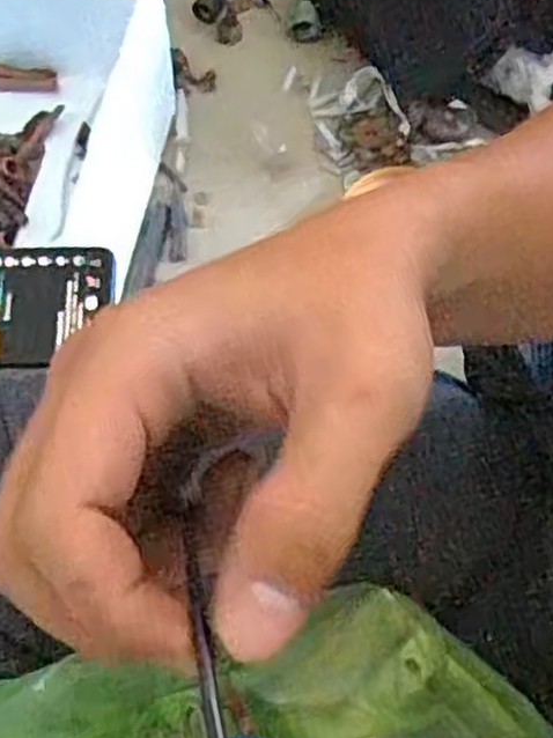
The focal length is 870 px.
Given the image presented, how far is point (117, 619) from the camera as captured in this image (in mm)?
177

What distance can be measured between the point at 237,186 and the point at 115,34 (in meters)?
0.152

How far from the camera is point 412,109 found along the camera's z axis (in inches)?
28.11

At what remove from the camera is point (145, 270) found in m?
0.673

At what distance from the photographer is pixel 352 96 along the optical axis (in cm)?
73.6

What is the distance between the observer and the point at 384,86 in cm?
74.0

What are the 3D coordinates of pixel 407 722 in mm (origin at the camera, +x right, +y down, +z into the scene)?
(53, 142, 363)

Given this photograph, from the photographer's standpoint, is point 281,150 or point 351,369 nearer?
point 351,369

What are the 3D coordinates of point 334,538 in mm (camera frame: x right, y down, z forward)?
(12, 34, 178)

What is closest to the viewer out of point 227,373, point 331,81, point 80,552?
point 80,552

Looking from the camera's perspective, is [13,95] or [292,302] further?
[13,95]

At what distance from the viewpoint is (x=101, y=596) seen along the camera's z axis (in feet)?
0.581

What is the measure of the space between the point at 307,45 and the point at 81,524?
2.152ft

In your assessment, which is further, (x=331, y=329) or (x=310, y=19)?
(x=310, y=19)

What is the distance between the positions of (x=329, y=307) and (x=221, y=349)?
0.092 feet

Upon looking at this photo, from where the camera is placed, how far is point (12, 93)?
2.279ft

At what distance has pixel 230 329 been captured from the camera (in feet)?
0.650

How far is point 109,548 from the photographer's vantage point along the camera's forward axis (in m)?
0.181

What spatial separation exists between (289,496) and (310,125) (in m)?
0.591

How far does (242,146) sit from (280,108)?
0.051 m

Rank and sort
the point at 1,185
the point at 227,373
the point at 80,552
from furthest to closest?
the point at 1,185, the point at 227,373, the point at 80,552

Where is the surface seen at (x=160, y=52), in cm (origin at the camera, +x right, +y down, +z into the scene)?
(-9.0, -24.5, 65.6)

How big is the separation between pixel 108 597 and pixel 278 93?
627mm
